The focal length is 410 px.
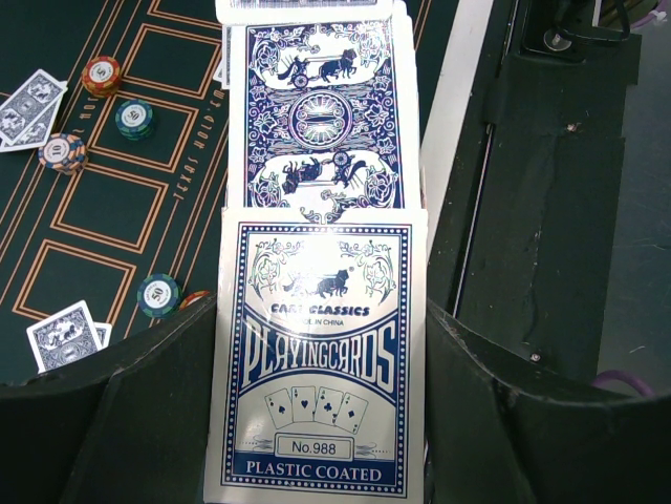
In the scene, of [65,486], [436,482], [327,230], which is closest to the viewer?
[65,486]

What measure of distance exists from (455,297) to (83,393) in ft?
1.231

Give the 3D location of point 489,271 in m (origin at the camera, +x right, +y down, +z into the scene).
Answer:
(0.153, 0.014, 0.403)

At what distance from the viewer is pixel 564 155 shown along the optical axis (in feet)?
1.392

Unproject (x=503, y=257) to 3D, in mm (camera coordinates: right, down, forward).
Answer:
(168, 1, 405)

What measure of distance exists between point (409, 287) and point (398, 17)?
9.4cm

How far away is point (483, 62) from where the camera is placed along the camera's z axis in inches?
17.97

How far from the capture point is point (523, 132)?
0.433 m

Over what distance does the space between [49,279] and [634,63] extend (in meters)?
0.663

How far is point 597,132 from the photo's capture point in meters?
0.428

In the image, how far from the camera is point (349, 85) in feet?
0.461

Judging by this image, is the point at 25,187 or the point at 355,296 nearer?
the point at 355,296

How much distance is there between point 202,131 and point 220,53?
10.1 cm

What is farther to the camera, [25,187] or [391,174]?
[25,187]

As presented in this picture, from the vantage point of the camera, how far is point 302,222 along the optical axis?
0.132m

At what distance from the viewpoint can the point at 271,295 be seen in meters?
0.128

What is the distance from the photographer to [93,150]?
0.449 m

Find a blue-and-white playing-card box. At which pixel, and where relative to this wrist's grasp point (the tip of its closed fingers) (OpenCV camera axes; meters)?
(320,421), offset (0.001, 0.031, -0.029)
